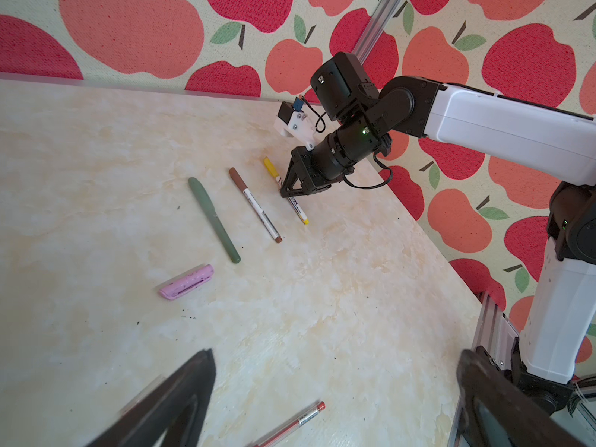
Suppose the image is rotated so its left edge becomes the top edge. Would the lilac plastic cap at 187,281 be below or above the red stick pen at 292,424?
Above.

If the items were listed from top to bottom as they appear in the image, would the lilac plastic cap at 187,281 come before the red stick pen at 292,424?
Yes.

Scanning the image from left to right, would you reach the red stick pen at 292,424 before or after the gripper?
Before.

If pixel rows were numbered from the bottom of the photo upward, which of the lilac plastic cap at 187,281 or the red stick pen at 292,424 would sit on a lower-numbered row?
The red stick pen.

